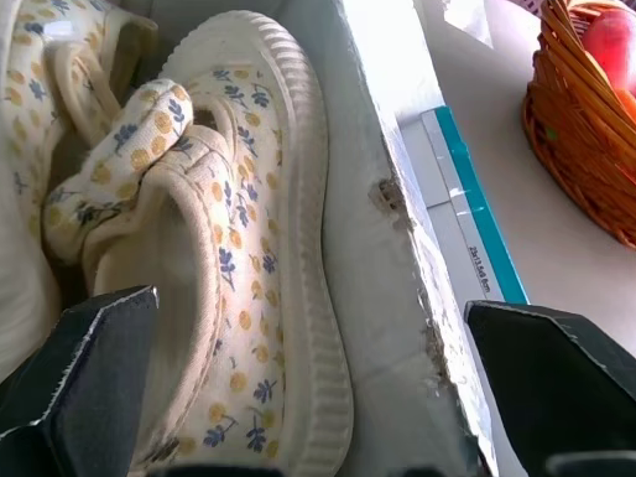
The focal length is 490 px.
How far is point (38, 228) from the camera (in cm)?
12.3
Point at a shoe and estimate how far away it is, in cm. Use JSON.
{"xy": [196, 202], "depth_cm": 11.6}
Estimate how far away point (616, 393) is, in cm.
6.3
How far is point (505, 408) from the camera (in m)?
0.087
